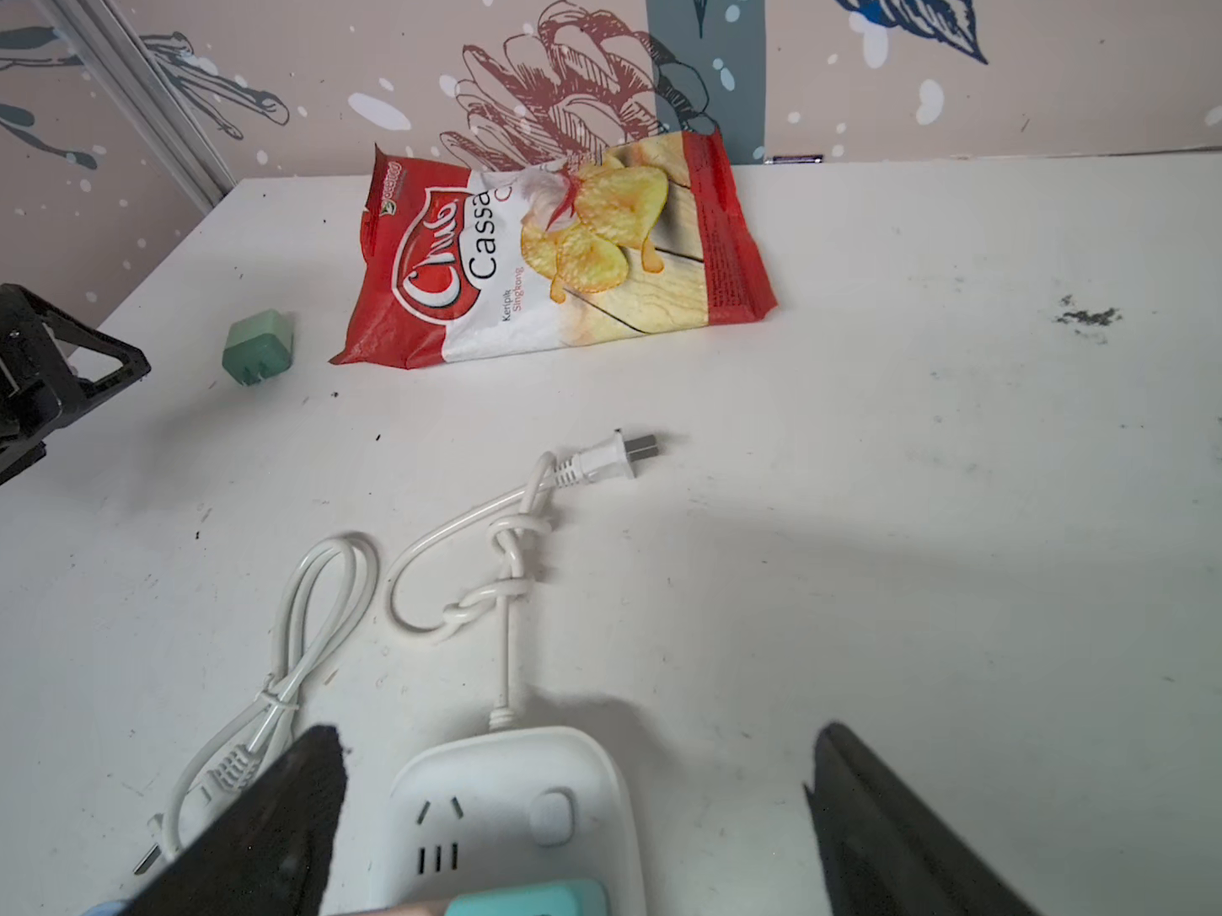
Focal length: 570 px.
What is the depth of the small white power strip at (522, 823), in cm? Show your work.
True span ≈ 9.7 cm
Edges: (388, 806), (637, 839)
Span in the image = √((637 - 388)² + (839 - 806)²) = 251 px
Depth = focal length × true span / span in the image = 570 × 9.7 / 251 = 22.0 cm
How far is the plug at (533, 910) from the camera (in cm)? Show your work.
True span ≈ 4.7 cm
Edges: (447, 910), (608, 910)
Span in the image = 608 - 447 = 161 px
Depth = focal length × true span / span in the image = 570 × 4.7 / 161 = 16.6 cm
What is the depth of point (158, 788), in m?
0.277
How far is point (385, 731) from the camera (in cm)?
26.8
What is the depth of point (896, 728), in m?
0.223
